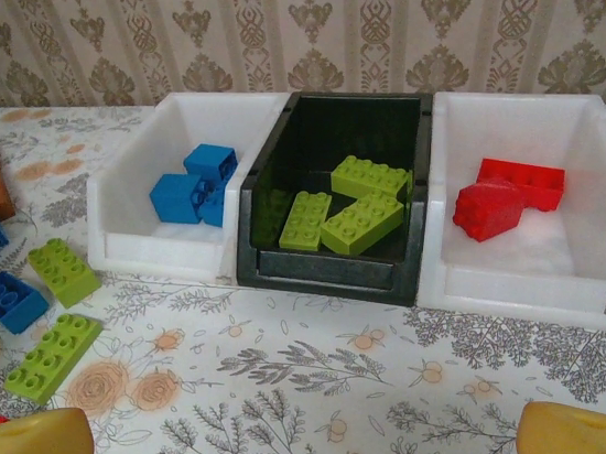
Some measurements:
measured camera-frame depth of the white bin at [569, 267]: 30.7 centimeters.
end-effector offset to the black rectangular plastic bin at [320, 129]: 2.0 centimeters to the right, 1.8 centimeters up and 33.1 centimeters forward.
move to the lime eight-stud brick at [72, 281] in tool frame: 17.5 centimeters to the left, 8.0 centimeters down and 22.5 centimeters forward.
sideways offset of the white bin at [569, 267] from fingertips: 19.5 centimeters to the right.
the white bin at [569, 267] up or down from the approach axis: Down.
